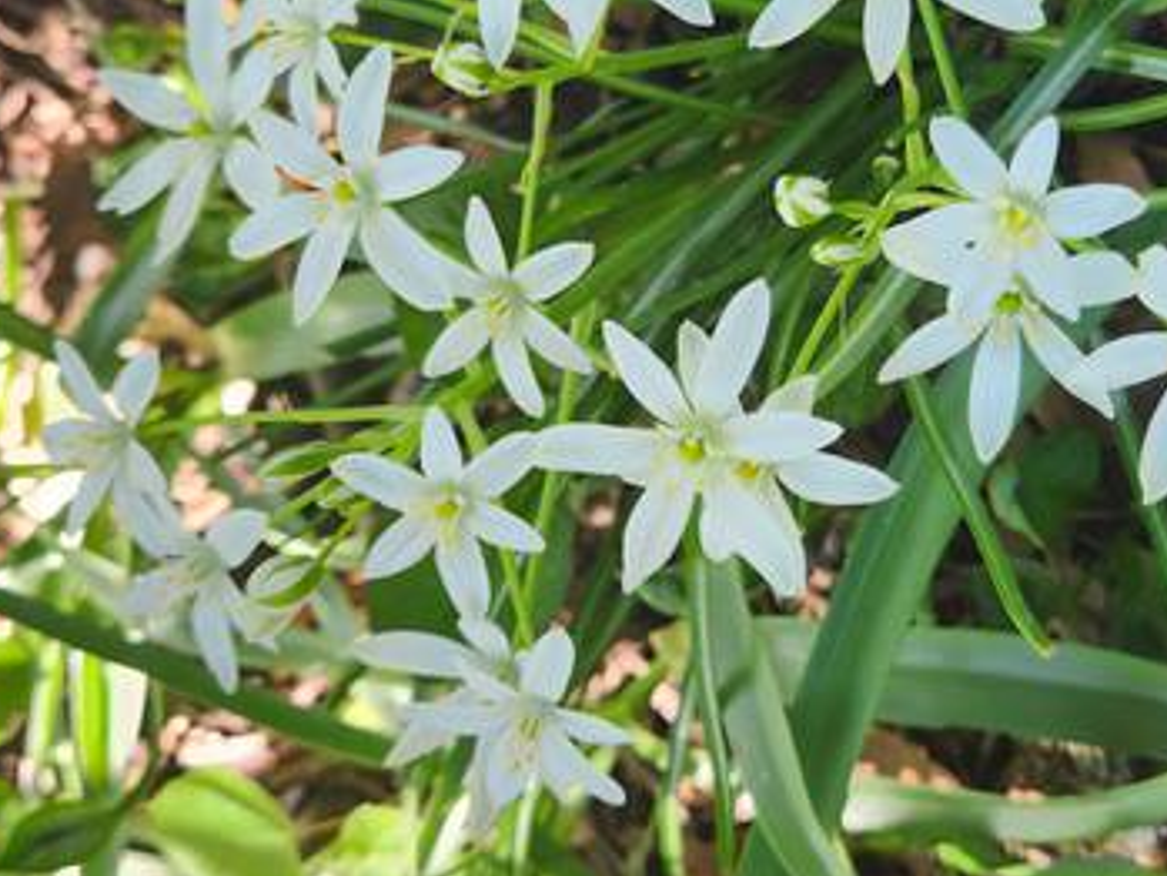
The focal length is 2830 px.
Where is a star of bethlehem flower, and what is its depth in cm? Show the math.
Pixel: (713, 449)
Edge pixels: (603, 342), (874, 503)
Size in the image = √((874 − 603)² + (503 − 342)²) = 315 px
True size ≈ 3.5 cm
Depth = focal length × true size / size in the image = 2830 × 3.5 / 315 = 31.4 cm
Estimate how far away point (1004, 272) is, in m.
0.303
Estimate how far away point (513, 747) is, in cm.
34.4
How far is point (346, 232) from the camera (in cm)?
33.4
